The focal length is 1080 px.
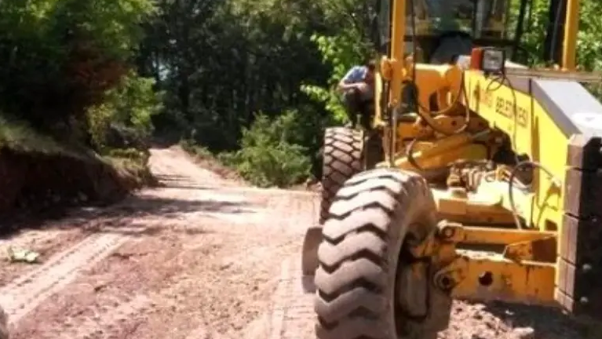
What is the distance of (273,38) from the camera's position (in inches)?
2258

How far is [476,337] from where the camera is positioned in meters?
7.47

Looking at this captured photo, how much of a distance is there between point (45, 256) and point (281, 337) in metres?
4.83

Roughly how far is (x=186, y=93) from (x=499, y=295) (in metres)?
60.2

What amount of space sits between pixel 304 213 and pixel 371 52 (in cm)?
667

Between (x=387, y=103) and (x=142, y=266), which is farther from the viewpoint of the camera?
(x=142, y=266)

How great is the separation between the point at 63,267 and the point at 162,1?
1964 inches

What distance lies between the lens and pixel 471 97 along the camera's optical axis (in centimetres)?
850

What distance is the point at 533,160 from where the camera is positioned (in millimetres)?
6645

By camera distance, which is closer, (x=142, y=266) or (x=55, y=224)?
(x=142, y=266)

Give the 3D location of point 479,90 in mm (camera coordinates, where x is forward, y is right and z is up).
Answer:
(8214, 1368, 606)

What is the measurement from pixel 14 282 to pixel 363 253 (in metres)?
5.63

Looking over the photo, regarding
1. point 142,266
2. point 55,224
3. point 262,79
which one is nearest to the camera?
point 142,266

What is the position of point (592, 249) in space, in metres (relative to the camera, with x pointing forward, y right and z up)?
(5.39, 1.47, -0.41)

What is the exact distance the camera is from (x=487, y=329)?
25.7 feet

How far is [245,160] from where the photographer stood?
43.7 m

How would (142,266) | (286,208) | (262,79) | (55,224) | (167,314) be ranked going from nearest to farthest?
1. (167,314)
2. (142,266)
3. (55,224)
4. (286,208)
5. (262,79)

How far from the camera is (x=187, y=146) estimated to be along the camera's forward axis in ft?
182

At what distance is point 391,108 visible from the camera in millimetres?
9246

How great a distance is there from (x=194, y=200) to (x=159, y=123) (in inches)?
1675

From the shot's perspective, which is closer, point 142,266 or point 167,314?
point 167,314

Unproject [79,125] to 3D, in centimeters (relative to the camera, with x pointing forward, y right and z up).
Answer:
(2329, -473, 95)

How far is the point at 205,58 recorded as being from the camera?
2510 inches
